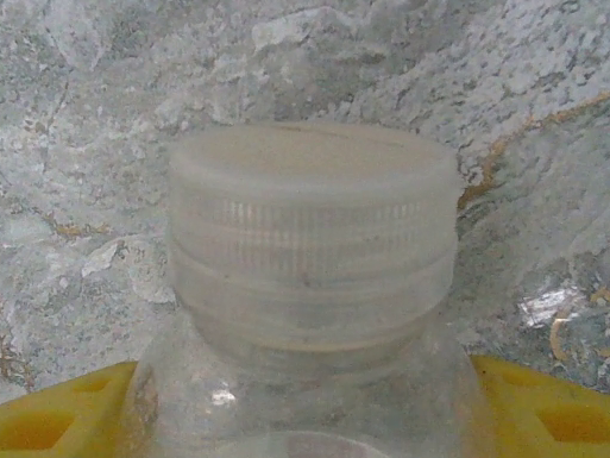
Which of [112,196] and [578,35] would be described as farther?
[112,196]

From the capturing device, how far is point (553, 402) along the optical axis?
73mm

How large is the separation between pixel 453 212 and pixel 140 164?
0.229 feet

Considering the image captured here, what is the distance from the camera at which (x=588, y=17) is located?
0.265ft

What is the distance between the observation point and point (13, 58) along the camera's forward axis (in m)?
0.10

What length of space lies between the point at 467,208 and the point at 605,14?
1.66 inches

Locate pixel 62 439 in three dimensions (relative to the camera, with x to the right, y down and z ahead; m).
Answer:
(-0.034, 0.029, 0.064)

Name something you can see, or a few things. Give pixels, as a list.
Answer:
- wide white cap [314, 223]

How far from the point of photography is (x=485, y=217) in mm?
98

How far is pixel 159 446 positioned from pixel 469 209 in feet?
0.24

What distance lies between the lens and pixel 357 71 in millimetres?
90

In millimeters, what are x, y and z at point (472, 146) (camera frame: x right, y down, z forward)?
(33, -16, 93)

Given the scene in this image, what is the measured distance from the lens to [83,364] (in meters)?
0.13

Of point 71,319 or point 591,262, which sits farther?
point 71,319

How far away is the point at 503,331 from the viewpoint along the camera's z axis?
10.7 centimetres

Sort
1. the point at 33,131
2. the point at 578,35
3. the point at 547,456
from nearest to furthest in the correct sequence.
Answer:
the point at 547,456
the point at 578,35
the point at 33,131

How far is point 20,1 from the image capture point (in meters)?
0.10

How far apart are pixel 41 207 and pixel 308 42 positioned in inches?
3.06
